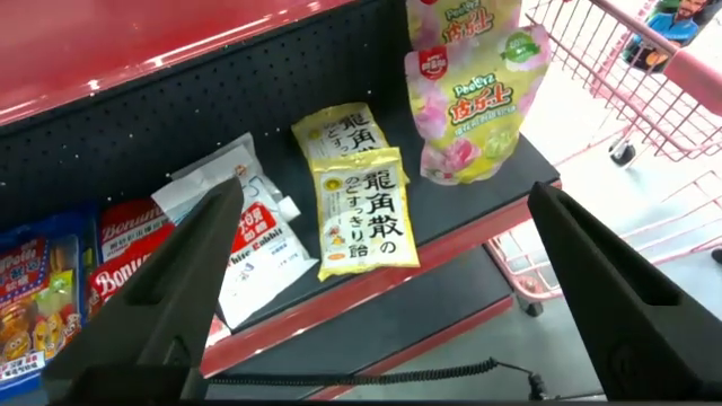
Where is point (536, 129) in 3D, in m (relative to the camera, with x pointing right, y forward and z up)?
(0.553, 1.165, 0.260)

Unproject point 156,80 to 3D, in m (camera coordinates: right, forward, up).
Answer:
(-0.263, 0.473, 0.168)

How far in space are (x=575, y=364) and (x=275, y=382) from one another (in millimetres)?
691

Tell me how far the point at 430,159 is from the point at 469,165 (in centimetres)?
5.5

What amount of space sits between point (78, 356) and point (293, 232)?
0.440m

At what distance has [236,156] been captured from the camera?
0.530m

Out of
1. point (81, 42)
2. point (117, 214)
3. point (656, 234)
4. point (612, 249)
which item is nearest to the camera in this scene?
point (612, 249)

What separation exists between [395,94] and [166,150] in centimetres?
37.7

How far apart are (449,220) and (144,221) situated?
43.9 centimetres

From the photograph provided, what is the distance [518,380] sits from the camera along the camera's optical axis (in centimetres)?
85.4

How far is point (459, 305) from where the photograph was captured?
0.858 metres

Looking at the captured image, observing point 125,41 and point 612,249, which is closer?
point 612,249

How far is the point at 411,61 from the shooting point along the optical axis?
0.423 m

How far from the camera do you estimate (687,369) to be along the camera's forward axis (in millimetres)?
66

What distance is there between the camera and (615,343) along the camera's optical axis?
86 mm

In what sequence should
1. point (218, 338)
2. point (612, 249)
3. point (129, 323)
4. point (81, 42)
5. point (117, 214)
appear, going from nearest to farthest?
1. point (129, 323)
2. point (612, 249)
3. point (81, 42)
4. point (218, 338)
5. point (117, 214)

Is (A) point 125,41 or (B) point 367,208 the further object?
(B) point 367,208

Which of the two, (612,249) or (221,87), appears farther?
(221,87)

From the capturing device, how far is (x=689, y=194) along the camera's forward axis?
105.4 centimetres

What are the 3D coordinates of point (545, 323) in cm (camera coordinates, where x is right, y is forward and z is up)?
(45.4, 91.2, -27.5)

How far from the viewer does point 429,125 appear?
1.511 ft

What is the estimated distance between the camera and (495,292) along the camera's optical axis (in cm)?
86.5

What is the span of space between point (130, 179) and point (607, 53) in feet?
2.247
